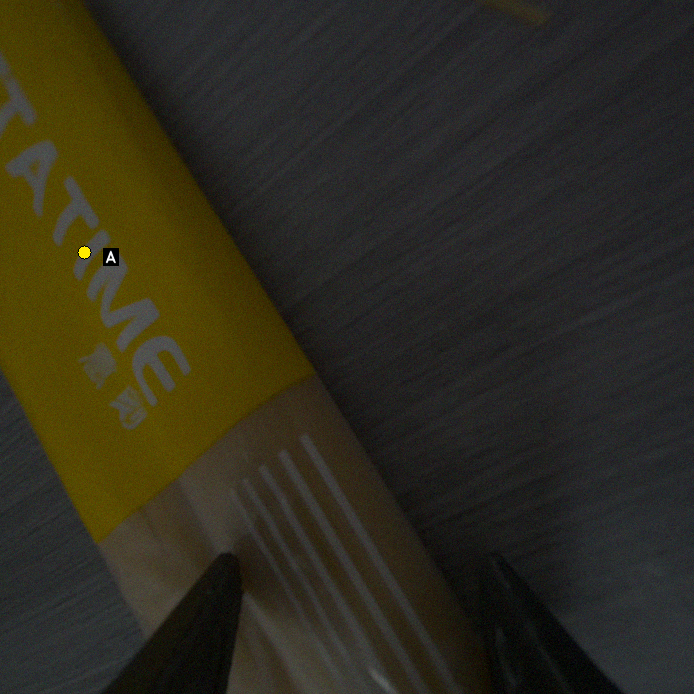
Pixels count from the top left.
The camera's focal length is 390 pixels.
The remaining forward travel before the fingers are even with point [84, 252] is 34 mm.
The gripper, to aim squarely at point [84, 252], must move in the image up.
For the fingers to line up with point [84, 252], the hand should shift 66 mm left.
